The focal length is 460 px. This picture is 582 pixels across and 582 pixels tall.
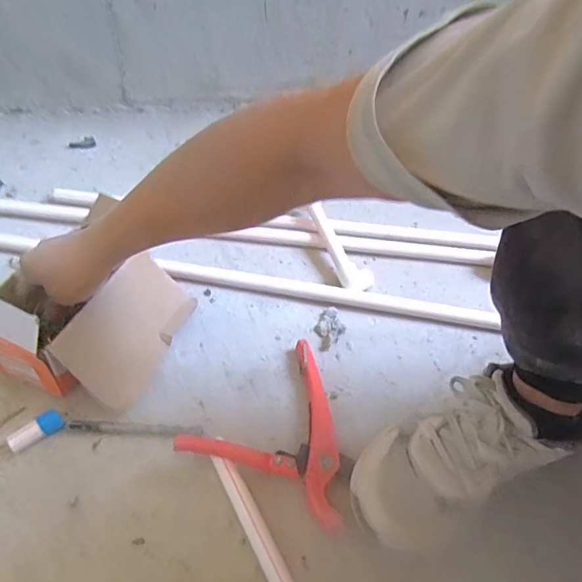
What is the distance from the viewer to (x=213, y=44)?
809 millimetres

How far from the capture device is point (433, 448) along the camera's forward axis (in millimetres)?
438

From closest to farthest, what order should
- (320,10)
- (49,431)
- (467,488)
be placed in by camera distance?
(467,488) → (49,431) → (320,10)

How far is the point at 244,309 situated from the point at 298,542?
0.289 m

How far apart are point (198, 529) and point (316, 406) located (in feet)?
0.582

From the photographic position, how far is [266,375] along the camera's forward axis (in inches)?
21.95

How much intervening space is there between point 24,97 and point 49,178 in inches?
6.77

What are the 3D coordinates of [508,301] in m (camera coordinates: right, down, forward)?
(0.174, 0.009, 0.368)

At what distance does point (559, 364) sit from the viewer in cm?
37.2

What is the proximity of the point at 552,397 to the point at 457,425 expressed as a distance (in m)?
0.087

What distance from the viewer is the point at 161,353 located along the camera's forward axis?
0.554 m

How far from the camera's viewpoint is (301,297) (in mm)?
629

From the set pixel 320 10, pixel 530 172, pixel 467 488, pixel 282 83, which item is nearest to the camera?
pixel 530 172

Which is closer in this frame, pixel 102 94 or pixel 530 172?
pixel 530 172

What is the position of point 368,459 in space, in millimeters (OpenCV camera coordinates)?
(79, 172, 471)

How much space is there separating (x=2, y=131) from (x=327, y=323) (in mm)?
686

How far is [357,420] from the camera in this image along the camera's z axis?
20.74 inches

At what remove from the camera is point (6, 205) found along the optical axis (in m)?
0.701

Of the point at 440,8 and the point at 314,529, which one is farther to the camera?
the point at 440,8

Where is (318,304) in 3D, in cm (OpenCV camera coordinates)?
(3.8, 1.8, 62.9)

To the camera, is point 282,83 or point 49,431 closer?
point 49,431

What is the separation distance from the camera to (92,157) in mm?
818

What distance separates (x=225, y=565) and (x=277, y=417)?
0.505 ft
